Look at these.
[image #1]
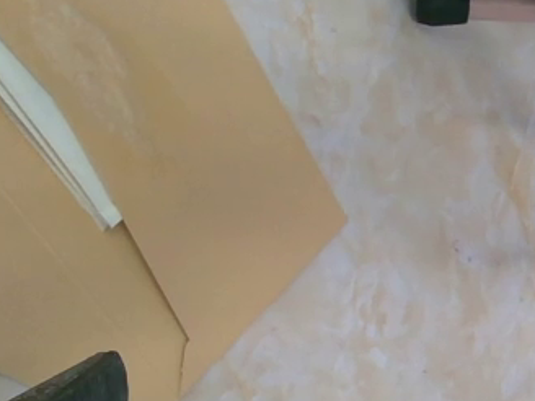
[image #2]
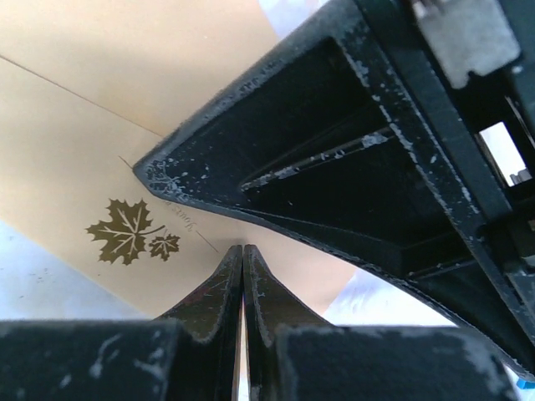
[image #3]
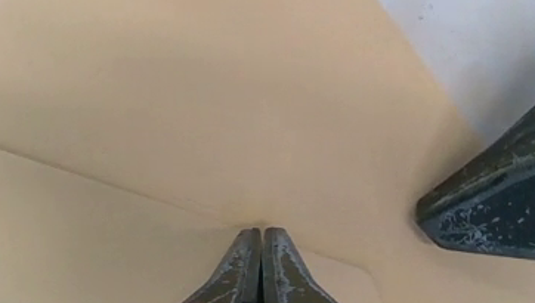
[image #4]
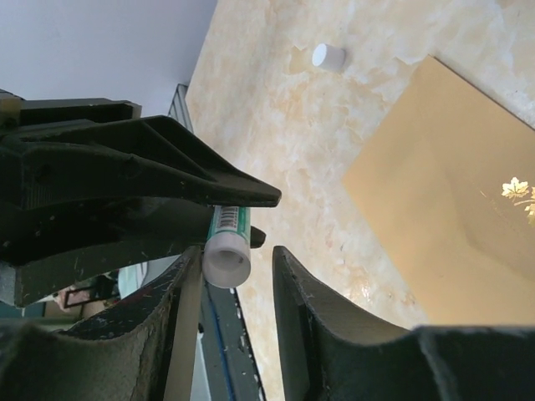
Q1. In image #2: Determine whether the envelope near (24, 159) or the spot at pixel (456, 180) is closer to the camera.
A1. the spot at pixel (456, 180)

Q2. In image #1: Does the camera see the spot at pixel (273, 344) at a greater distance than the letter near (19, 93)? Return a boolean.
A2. True

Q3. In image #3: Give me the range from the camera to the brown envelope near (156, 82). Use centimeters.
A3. Somewhere near 13.8 cm.

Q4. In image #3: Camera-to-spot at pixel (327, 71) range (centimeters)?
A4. 15.7 cm, roughly.

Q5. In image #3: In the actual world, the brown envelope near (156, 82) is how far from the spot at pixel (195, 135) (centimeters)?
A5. It comes to 1.5 cm.

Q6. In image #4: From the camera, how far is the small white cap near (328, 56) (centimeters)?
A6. I'd estimate 30.6 cm.

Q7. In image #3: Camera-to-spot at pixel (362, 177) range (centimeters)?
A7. About 16.7 cm from the camera.

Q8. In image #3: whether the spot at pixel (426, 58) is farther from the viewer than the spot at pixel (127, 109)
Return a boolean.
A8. True

